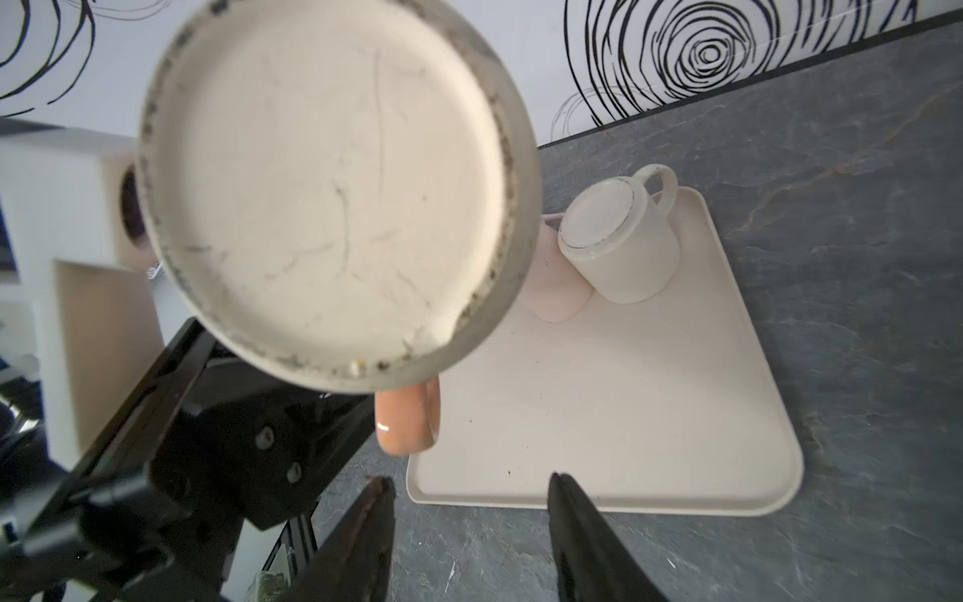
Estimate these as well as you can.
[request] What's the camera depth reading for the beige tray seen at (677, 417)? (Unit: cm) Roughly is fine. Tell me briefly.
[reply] 25 centimetres from the camera.
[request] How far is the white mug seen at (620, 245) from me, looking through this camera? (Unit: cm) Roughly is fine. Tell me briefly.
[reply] Looks like 27 centimetres.
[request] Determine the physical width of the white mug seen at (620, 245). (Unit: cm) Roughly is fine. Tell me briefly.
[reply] I'd estimate 10 centimetres.
